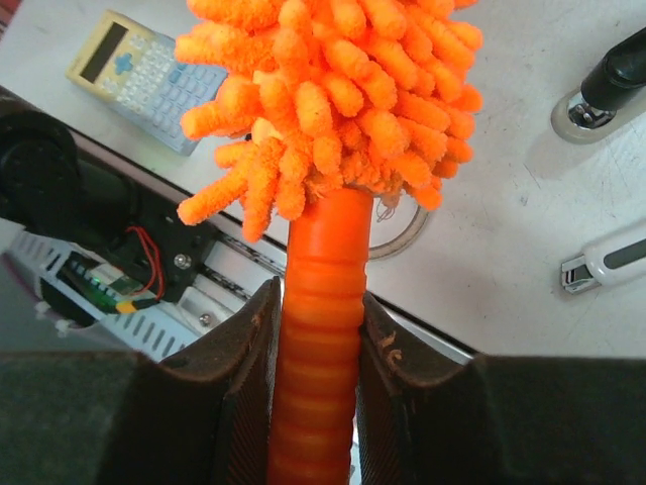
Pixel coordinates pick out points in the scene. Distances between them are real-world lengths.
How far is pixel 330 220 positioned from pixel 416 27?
0.199ft

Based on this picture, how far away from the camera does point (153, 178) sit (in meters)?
0.347

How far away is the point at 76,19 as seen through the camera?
40.4 centimetres

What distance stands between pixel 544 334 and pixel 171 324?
267mm

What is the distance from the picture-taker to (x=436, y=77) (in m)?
0.120

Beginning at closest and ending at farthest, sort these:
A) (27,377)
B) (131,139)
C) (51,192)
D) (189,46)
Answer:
1. (27,377)
2. (189,46)
3. (51,192)
4. (131,139)

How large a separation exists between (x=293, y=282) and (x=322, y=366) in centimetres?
2.5

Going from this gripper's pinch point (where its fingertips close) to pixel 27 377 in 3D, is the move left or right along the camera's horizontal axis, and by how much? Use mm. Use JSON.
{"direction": "left", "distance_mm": 23}

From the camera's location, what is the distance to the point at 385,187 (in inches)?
4.76

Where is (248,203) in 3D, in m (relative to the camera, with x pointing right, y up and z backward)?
(-0.020, 0.012, -0.109)

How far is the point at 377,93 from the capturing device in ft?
0.340

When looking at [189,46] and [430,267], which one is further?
[430,267]

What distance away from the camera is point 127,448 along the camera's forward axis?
36mm

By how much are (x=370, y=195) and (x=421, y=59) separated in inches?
1.66

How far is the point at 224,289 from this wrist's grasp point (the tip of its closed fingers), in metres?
0.179

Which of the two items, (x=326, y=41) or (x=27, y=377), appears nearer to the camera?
(x=27, y=377)

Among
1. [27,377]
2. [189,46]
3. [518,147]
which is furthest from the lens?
[518,147]

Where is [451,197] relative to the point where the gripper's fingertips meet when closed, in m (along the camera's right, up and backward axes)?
(0.092, 0.052, -0.128)

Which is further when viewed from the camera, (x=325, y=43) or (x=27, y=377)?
(x=325, y=43)

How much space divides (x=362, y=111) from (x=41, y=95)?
0.428 meters

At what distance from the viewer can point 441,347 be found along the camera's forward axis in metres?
0.262

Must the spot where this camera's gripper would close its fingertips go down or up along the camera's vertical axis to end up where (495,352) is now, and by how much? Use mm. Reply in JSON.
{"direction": "down", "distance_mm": 50}

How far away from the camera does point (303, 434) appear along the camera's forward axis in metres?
0.108

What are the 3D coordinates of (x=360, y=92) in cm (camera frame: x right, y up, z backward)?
(1.0, 4.1, -10.5)

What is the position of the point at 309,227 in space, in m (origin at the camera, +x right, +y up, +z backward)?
(-0.004, 0.005, -0.115)

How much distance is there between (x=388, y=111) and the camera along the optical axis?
0.354ft

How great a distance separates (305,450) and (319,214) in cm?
6.5
